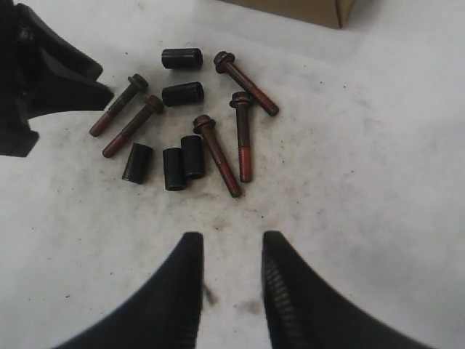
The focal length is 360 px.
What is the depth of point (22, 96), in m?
0.219
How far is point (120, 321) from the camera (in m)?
0.068
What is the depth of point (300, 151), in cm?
27.9
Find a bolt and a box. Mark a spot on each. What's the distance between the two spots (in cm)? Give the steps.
Bolt: pixel (204, 125), depth: about 29.9 cm
Box: pixel (331, 14), depth: about 27.7 cm
Offset across the image: about 13.0 cm
Depth offset = 29.9 - 27.7 = 2.2 cm
Straight-line distance = sqrt(offset across the image^2 + depth offset^2) = sqrt(13.0^2 + 2.2^2) = 13.2 cm
